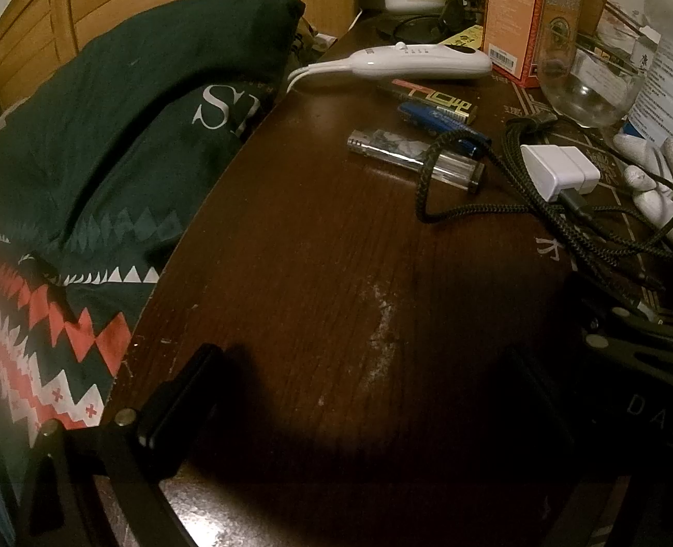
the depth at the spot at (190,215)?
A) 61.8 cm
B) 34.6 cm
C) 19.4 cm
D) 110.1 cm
C
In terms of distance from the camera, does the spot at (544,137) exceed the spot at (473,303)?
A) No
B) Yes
B
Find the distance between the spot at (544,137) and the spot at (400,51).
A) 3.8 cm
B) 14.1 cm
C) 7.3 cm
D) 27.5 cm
B
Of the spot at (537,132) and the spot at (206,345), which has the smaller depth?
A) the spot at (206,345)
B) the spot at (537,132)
A
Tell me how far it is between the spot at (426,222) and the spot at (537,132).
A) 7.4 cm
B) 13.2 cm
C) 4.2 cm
B
